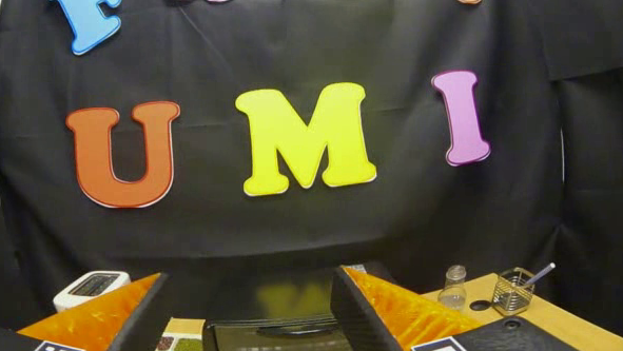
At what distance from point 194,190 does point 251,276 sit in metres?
0.285

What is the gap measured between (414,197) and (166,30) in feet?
2.612

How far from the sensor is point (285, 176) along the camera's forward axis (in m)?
0.808

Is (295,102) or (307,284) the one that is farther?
(295,102)

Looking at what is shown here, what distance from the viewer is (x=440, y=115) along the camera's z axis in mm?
844

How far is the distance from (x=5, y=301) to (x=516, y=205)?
144.1 centimetres

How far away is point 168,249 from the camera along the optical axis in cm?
74.7

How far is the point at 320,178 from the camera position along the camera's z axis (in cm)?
82.3

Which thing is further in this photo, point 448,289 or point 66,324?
point 448,289

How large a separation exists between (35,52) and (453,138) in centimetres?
116.8

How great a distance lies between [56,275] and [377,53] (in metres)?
1.118

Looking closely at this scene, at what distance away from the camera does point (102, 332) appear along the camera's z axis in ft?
0.278

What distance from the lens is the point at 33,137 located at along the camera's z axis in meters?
0.635

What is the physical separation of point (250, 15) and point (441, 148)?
0.630 metres

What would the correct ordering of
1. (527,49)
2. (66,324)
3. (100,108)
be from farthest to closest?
(527,49)
(100,108)
(66,324)

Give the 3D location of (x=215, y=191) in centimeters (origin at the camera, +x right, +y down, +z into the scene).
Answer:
(-22.4, 4.5, 77.1)

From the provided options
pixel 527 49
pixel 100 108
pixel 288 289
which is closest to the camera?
pixel 288 289

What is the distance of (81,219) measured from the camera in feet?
2.279

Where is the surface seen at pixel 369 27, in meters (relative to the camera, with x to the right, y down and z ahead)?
(0.171, -0.442, 0.822)

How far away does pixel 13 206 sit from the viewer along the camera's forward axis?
24.78 inches

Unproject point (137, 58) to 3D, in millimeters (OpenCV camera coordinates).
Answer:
(-425, -323, 701)

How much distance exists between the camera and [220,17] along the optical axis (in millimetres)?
733

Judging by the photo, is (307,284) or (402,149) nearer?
(307,284)
